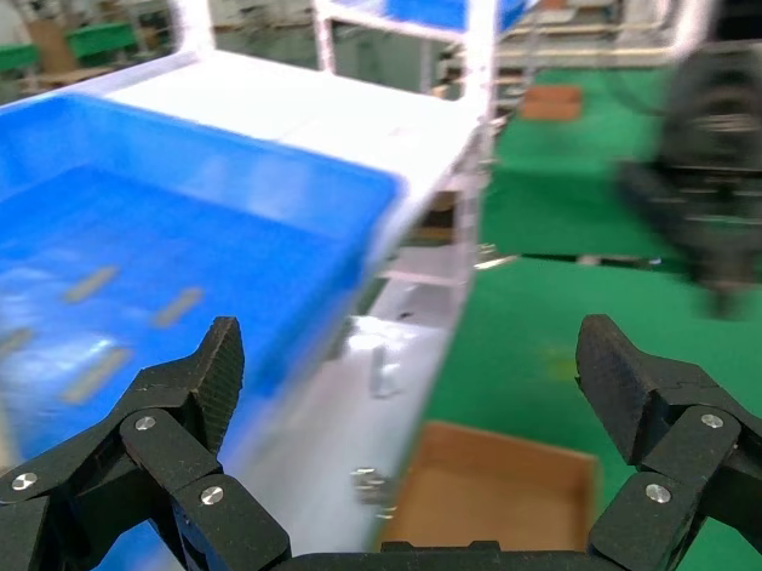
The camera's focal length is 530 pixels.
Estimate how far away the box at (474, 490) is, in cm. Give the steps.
True span ≈ 19.0 cm
Edge pixels: (405, 480), (594, 509)
Span in the image = √((594 - 405)² + (509 - 480)²) = 191 px
Depth = focal length · true span / span in the image = 530 · 19.0 / 191 = 52.7 cm
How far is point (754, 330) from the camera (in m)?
0.746
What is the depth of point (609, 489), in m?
0.556
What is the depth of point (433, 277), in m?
1.710
